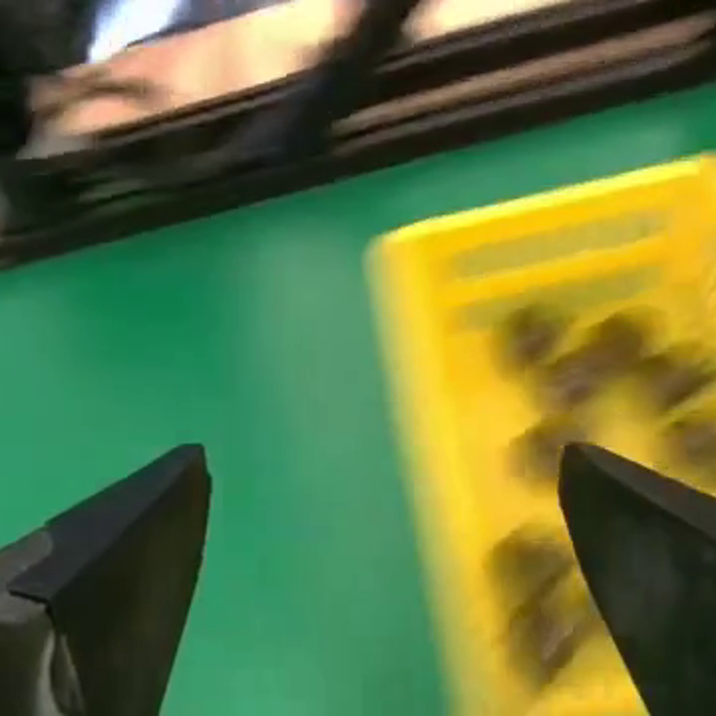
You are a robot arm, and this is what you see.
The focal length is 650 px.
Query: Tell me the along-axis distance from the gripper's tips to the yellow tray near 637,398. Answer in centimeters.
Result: 11 centimetres
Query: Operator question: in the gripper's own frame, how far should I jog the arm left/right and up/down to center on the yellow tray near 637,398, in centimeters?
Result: 10 centimetres right, 3 centimetres down
